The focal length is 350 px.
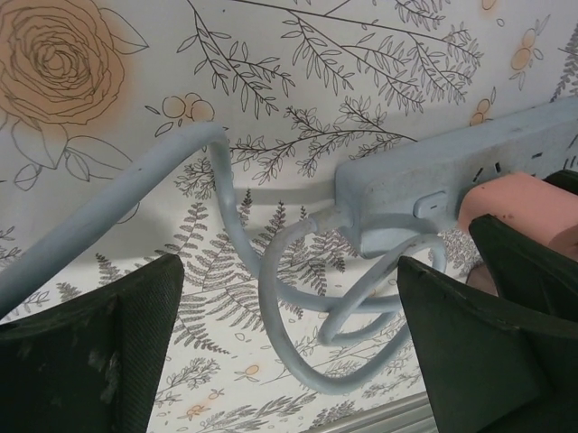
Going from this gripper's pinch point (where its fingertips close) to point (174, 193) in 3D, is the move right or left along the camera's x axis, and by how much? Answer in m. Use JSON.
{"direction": "left", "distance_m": 0.047}

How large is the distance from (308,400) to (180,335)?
0.133 meters

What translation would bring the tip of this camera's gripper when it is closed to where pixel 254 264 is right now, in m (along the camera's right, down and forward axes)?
(-0.017, 0.005, 0.024)

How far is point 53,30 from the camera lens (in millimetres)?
105

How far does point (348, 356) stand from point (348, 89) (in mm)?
189

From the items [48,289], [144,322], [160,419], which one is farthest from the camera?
[160,419]

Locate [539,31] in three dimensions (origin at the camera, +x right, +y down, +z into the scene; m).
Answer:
(0.132, -0.097, 0.182)

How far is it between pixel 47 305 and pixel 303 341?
0.473ft

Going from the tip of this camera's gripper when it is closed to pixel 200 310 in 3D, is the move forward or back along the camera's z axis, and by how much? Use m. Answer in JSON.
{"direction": "forward", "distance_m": 0.031}

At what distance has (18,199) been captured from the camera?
4.85 inches

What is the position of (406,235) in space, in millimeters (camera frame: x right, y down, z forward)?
(59, 9, 173)

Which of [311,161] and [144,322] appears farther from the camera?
[311,161]

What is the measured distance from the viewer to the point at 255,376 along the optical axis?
22.4cm

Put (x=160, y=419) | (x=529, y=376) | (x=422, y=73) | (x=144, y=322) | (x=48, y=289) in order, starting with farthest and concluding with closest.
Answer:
(x=160, y=419) → (x=422, y=73) → (x=48, y=289) → (x=144, y=322) → (x=529, y=376)

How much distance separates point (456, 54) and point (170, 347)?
0.673ft

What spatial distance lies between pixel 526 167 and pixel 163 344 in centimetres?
19.7

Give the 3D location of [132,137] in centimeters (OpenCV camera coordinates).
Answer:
(-5.6, -2.9, 12.9)

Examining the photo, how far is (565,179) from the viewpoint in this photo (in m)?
0.164

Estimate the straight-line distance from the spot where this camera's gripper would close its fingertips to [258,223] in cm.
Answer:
2.9

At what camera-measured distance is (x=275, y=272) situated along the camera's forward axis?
14.3 cm

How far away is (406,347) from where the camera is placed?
0.286 m

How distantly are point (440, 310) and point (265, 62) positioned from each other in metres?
0.107

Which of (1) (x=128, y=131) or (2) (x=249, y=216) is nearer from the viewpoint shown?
(1) (x=128, y=131)

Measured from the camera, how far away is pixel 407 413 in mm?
355

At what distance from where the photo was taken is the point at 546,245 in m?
0.138

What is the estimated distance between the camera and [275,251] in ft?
0.485
